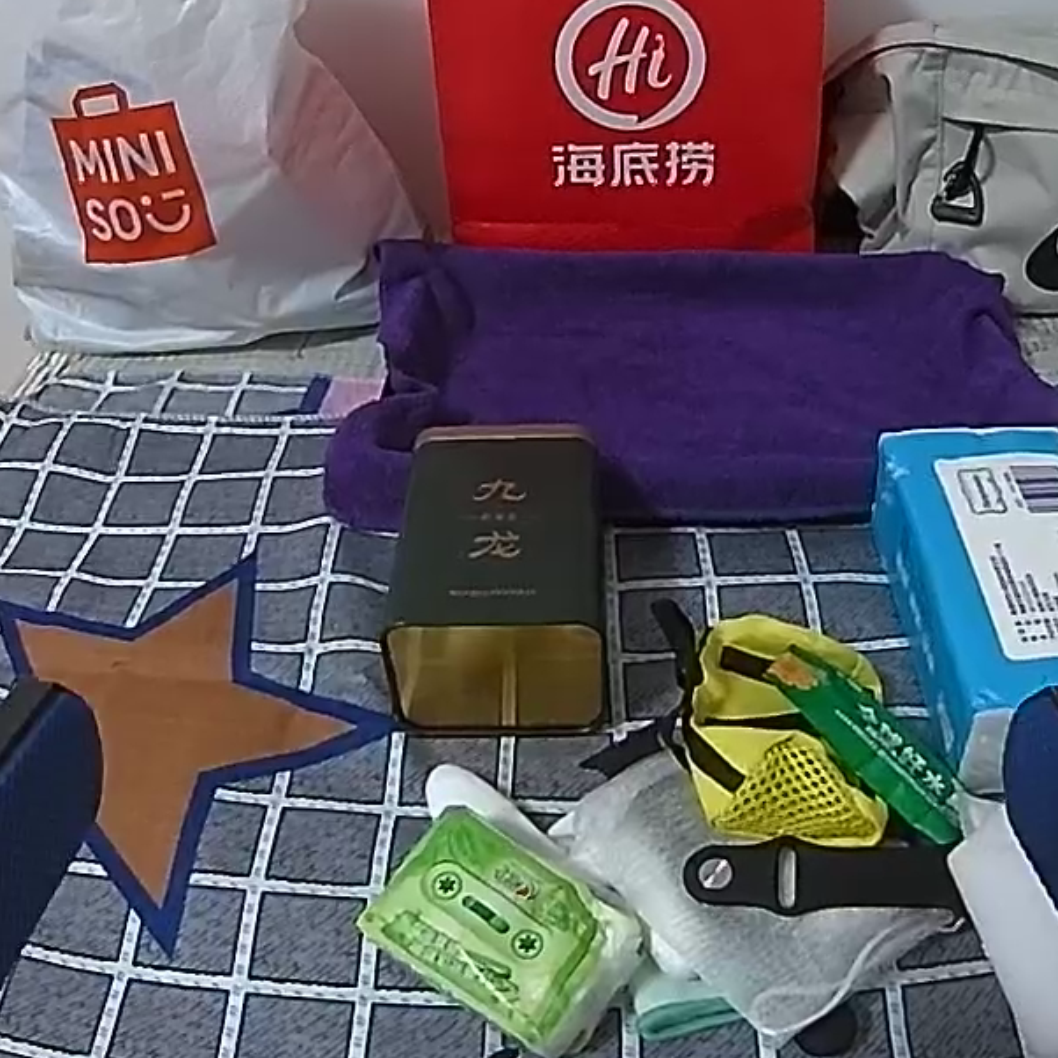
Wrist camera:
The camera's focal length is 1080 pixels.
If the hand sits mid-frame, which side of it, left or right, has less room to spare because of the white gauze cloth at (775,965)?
right
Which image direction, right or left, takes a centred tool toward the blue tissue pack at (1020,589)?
right
